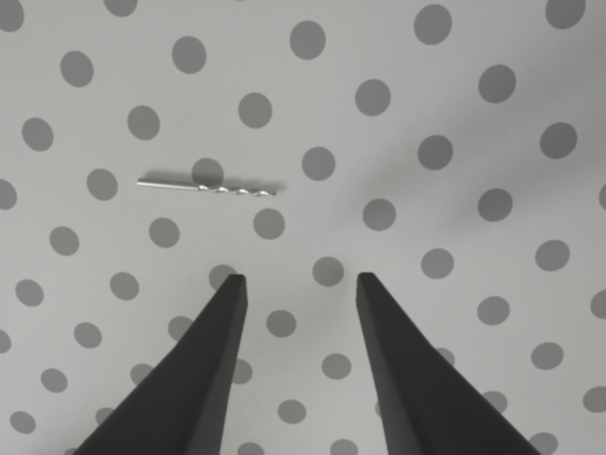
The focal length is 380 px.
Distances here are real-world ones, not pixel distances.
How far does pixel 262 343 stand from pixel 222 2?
158 millimetres

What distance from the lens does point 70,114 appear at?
17.1 centimetres

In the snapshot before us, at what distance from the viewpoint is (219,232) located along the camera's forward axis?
0.589ft

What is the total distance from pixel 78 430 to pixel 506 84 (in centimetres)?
28.0

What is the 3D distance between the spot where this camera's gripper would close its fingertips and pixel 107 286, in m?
0.10

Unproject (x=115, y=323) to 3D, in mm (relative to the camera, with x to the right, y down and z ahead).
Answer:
(-97, 50, 195)

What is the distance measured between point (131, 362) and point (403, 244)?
0.506 ft

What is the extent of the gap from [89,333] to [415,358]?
17.3cm

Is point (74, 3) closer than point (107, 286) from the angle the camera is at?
Yes

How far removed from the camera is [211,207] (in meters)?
0.18

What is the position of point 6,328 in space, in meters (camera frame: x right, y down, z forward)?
(-0.158, 0.054, 0.199)

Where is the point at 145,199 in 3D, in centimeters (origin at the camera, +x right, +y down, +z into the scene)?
(-7.5, -1.3, 17.8)

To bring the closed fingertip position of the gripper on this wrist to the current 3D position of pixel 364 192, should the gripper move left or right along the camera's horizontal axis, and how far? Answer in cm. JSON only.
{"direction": "right", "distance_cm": 2.8}

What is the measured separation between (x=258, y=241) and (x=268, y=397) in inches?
3.38

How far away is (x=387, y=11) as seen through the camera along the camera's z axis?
0.15m

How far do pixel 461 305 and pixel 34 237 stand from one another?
0.21 m

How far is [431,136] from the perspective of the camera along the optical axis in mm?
163

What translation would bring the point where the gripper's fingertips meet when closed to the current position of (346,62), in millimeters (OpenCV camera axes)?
(19, -96, 2)

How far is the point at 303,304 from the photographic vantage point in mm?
185

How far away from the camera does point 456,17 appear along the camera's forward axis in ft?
0.50

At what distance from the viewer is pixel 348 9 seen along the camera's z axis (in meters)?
0.15

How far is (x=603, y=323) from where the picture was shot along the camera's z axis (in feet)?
0.58

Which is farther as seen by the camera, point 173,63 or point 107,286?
point 107,286
